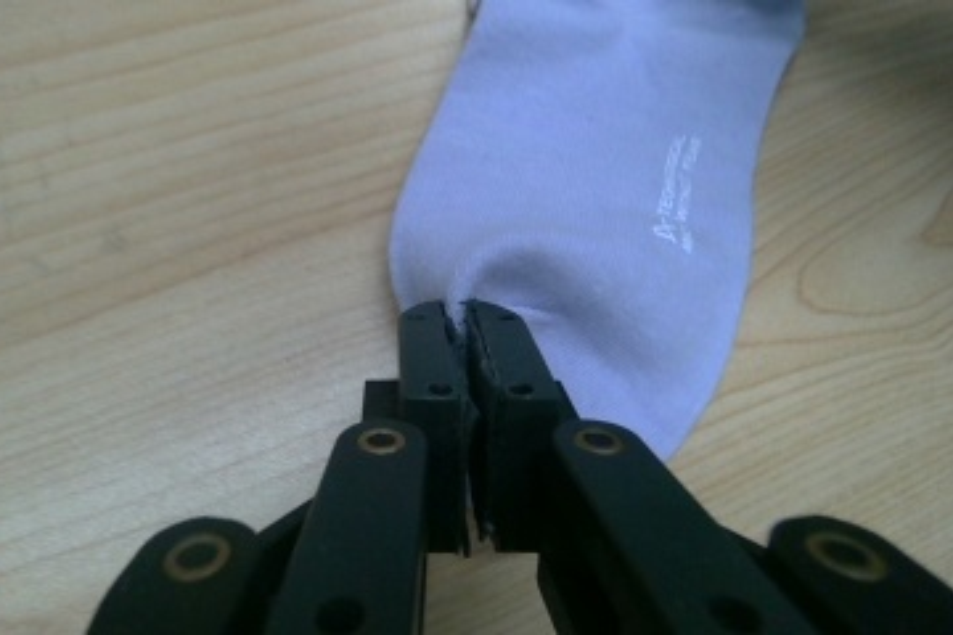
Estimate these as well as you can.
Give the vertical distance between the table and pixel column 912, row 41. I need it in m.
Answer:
0.000 m
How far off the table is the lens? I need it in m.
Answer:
0.113 m
